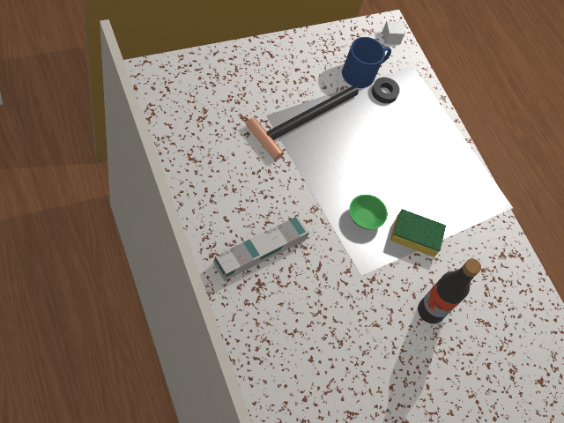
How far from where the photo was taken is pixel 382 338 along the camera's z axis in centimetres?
156.0

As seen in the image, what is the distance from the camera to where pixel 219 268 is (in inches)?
60.99

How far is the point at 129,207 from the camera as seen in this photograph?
1971 millimetres

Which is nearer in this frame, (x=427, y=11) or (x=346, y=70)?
(x=346, y=70)

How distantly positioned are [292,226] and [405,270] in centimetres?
26.8

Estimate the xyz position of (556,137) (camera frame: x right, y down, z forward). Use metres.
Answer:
(1.020, -0.273, 2.823)

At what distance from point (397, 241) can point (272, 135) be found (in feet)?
1.203

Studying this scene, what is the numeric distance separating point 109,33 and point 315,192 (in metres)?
0.568

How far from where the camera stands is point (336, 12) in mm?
2212

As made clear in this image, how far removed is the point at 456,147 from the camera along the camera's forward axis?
5.993 feet

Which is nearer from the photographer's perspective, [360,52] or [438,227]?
[438,227]

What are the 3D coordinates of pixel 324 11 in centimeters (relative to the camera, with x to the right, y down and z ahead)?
(12.3, -57.6, 218.5)

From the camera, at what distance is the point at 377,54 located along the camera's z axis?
1845 mm

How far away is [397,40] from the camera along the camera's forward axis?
1.940 metres

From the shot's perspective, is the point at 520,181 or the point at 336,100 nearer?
the point at 336,100

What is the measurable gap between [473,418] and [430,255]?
356 mm

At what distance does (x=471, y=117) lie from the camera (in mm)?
2799
